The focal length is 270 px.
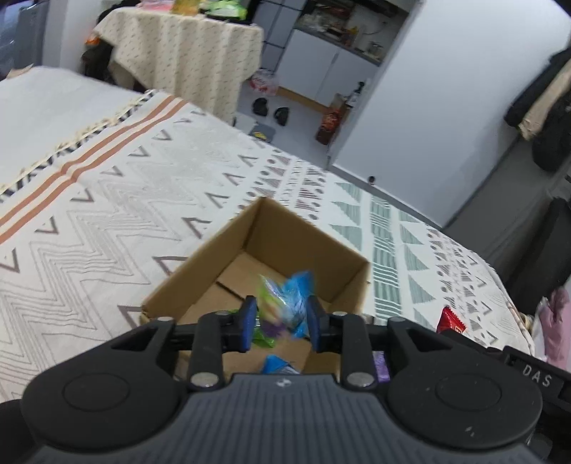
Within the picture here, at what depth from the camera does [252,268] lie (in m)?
0.351

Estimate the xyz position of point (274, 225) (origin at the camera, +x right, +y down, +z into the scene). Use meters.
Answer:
(-0.009, -0.016, 0.328)

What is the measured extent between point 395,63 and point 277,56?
79.72 inches

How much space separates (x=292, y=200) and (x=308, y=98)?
2.354m

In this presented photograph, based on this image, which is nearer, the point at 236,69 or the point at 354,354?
the point at 354,354

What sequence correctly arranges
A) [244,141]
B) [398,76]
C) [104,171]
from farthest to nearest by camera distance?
[398,76] → [244,141] → [104,171]

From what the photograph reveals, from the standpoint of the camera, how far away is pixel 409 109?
48.85 inches

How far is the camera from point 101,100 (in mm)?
520

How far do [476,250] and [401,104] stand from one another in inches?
36.95

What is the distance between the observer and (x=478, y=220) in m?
1.305

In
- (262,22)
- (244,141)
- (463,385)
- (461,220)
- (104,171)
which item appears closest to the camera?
(463,385)

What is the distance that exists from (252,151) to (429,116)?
1.209 meters

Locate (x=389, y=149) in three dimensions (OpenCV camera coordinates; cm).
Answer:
(63.8, -52.8, 143.6)

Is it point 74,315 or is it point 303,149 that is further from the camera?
point 303,149

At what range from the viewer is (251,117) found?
180.0 cm

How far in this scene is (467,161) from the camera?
1.307 m

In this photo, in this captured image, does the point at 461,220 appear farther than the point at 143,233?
Yes

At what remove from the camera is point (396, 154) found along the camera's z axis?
1.439m

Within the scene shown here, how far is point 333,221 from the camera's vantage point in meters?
0.516

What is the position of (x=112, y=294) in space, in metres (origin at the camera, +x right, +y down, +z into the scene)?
(-0.193, 0.064, 0.253)

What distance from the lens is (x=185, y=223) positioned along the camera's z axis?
1.227 feet

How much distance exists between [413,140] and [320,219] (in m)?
1.219

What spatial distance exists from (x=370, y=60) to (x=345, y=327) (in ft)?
9.061
